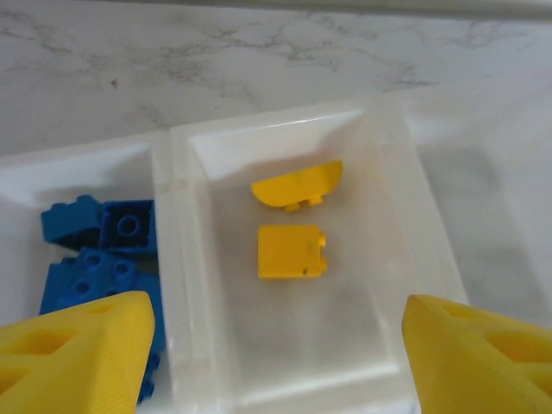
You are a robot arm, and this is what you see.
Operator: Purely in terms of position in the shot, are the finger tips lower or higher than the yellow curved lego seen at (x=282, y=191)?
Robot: lower
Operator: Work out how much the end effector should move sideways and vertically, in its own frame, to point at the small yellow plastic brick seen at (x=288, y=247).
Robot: right 0.6 centimetres, down 5.5 centimetres
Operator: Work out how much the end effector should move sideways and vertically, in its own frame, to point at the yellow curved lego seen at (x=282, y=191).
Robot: right 0.2 centimetres, down 3.0 centimetres
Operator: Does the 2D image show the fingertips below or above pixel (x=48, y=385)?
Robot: above
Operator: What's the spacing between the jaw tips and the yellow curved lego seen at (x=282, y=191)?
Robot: 13.6 centimetres
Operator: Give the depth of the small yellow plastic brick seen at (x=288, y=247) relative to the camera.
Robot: 21.2 centimetres
